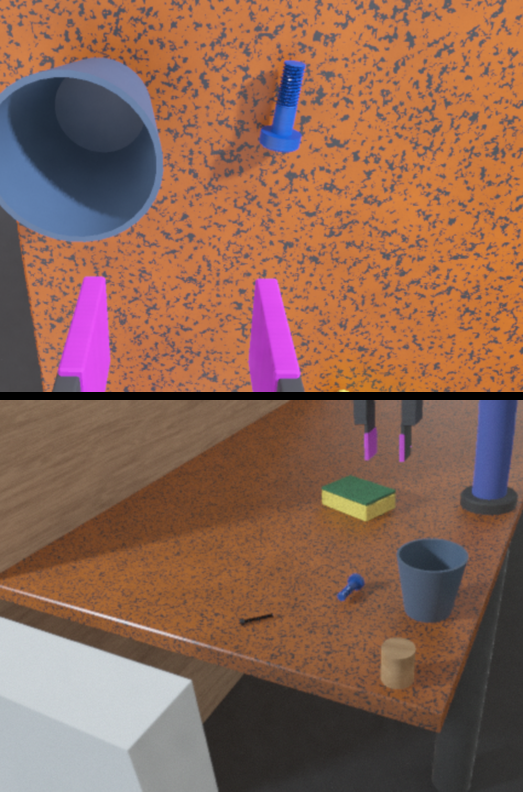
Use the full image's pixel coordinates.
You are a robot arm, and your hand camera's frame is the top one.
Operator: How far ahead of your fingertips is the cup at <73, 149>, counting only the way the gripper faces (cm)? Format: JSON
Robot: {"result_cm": 19.1}
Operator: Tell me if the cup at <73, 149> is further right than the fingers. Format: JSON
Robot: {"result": false}
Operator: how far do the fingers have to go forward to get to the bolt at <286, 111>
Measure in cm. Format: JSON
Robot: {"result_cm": 18.1}
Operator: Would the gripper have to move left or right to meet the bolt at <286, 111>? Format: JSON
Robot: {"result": "right"}
